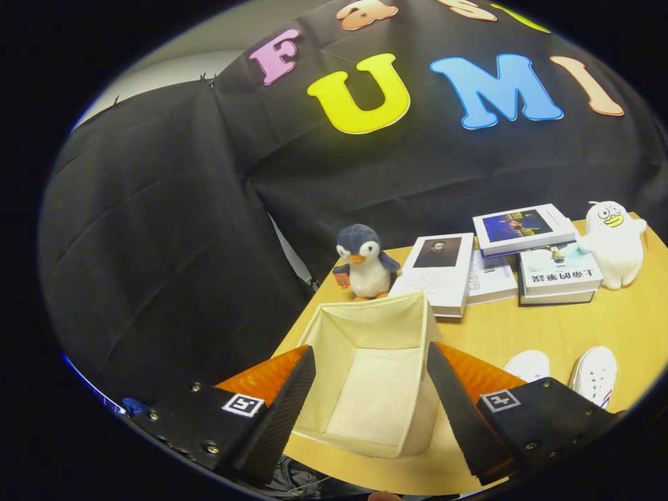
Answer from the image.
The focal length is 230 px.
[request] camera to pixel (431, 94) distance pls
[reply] 18.8 in
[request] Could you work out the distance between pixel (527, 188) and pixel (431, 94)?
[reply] 17.8 in
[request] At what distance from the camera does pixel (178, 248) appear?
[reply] 26.9 in
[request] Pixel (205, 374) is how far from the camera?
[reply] 26.0 in
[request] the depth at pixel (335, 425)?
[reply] 11.3 in
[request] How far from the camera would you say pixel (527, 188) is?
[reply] 19.8 in
